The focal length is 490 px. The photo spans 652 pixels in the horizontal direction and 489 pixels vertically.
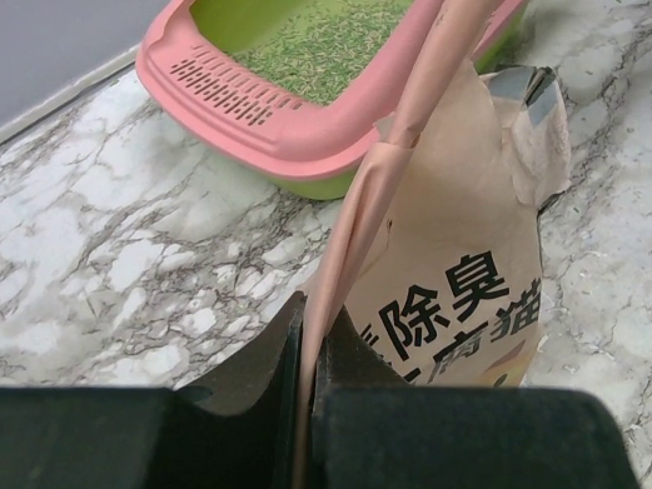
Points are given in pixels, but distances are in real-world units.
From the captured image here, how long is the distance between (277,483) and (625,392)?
1.118ft

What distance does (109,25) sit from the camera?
1.927 ft

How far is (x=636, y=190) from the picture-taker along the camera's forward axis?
0.388 meters

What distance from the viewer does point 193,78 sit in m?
0.420

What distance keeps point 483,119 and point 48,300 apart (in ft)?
1.450

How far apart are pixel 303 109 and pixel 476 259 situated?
0.813 ft

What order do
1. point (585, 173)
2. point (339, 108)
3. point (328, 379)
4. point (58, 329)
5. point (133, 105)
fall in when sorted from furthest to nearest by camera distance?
1. point (133, 105)
2. point (58, 329)
3. point (585, 173)
4. point (339, 108)
5. point (328, 379)

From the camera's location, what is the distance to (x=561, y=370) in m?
0.338

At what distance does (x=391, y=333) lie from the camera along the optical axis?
167mm

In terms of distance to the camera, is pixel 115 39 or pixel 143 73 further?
pixel 115 39

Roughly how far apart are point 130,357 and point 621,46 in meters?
0.531

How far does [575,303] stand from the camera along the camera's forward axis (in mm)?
357

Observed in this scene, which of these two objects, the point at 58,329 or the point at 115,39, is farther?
the point at 115,39

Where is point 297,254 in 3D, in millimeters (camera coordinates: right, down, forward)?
(-25, 9, 425)

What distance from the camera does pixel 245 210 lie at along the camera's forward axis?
45.8 centimetres

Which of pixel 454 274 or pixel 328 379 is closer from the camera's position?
pixel 328 379

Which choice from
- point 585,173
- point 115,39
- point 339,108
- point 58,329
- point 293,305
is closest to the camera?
point 293,305

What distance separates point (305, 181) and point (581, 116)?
0.262 metres

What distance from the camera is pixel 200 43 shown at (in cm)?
45.2

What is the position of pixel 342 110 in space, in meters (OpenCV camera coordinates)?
(0.012, -0.096, 0.353)

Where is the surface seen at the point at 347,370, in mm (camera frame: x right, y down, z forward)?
(4, 22, 85)

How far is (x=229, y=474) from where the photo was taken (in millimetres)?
49

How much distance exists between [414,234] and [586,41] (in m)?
0.436
